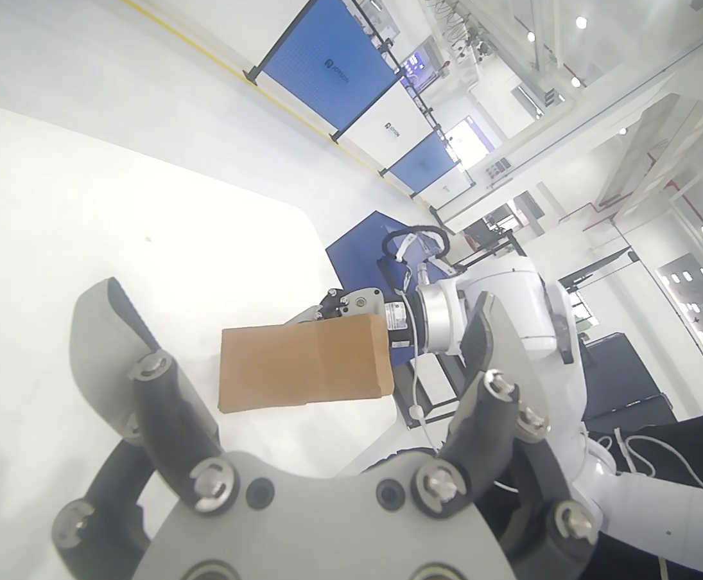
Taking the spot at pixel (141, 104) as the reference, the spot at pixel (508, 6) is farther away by 3.24m.
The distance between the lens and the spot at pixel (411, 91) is 4.03m.
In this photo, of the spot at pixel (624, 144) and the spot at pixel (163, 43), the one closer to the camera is the spot at pixel (163, 43).
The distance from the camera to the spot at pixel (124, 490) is 0.07m.
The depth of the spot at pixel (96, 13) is 1.58m.
